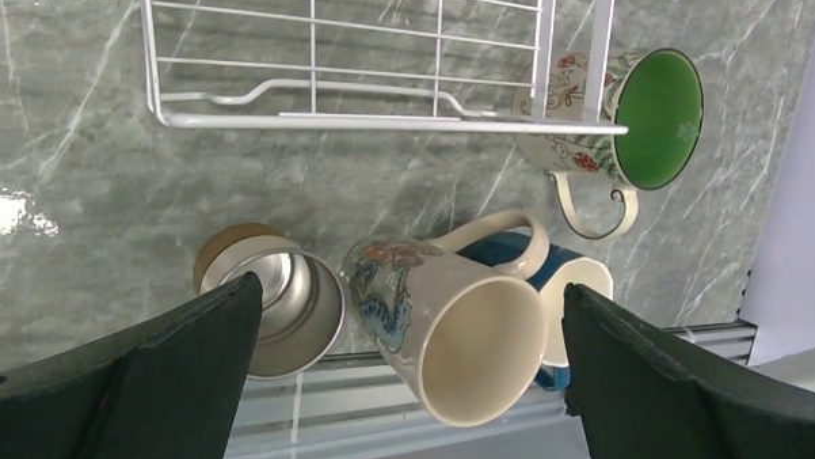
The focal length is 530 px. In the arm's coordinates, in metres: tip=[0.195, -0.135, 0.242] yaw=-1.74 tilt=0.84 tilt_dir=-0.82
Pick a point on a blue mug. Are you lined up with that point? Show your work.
Blue mug: pixel (564, 268)
Spot straight below the gripper: (222, 178)
Offset right in the picture ≈ 0.193 m
Offset up in the picture ≈ -0.060 m
Picture right, in the arm's axes = (cos(yaw), sin(yaw)) = (cos(-1.74), sin(-1.74)) = (-0.168, -0.986)
Picture up, in the arm's axes = (-sin(yaw), cos(yaw)) = (0.986, -0.168)
Move = offset right * picture right + offset up * picture up = 0.193 * (-0.168, -0.986) + (-0.060) * (0.986, -0.168) = (-0.092, -0.180) m
Goal = tip + move = (0.195, -0.135) + (-0.092, -0.180) = (0.103, -0.315) m
Length of the move = sqrt((-0.092)^2 + (-0.180)^2) = 0.202 m
Lined up (within 0.02 m)? 0.202 >= 0.02, so no
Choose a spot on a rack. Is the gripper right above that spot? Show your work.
Rack: pixel (212, 88)
Spot straight below the gripper: (222, 178)
Offset right in the picture ≈ -0.001 m
Offset up in the picture ≈ 0.056 m
Picture right, in the arm's axes = (cos(yaw), sin(yaw)) = (cos(-1.74), sin(-1.74)) = (-0.168, -0.986)
Picture up, in the arm's axes = (-sin(yaw), cos(yaw)) = (0.986, -0.168)
Move = offset right * picture right + offset up * picture up = -0.001 * (-0.168, -0.986) + 0.056 * (0.986, -0.168) = (0.055, -0.008) m
Goal = tip + move = (0.195, -0.135) + (0.055, -0.008) = (0.250, -0.143) m
Length of the move = sqrt(0.055^2 + (-0.008)^2) = 0.056 m
Lined up (within 0.02 m)? 0.056 >= 0.02, so no
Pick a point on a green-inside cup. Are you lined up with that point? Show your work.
Green-inside cup: pixel (661, 94)
Spot straight below the gripper: (222, 178)
Offset right in the picture ≈ 0.313 m
Offset up in the picture ≈ 0.055 m
Picture right, in the arm's axes = (cos(yaw), sin(yaw)) = (cos(-1.74), sin(-1.74)) = (-0.168, -0.986)
Picture up, in the arm's axes = (-sin(yaw), cos(yaw)) = (0.986, -0.168)
Move = offset right * picture right + offset up * picture up = 0.313 * (-0.168, -0.986) + 0.055 * (0.986, -0.168) = (0.002, -0.318) m
Goal = tip + move = (0.195, -0.135) + (0.002, -0.318) = (0.197, -0.453) m
Length of the move = sqrt(0.002^2 + (-0.318)^2) = 0.318 m
Lined up (within 0.02 m)? 0.318 >= 0.02, so no
